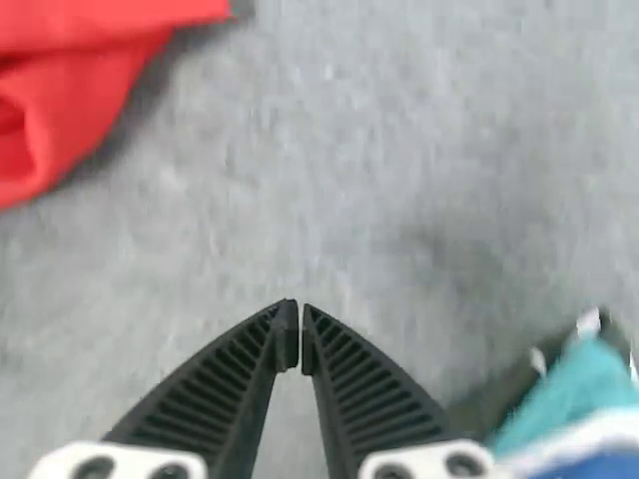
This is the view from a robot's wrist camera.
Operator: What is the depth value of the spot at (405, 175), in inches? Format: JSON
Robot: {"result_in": 10.2}
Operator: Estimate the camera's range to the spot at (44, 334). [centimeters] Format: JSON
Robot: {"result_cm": 22.5}
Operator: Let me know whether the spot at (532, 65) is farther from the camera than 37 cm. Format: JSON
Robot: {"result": false}
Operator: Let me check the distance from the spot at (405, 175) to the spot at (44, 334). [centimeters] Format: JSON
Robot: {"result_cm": 20.7}
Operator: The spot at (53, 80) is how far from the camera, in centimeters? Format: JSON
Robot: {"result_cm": 20.6}
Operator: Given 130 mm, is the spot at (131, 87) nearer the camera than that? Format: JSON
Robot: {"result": false}
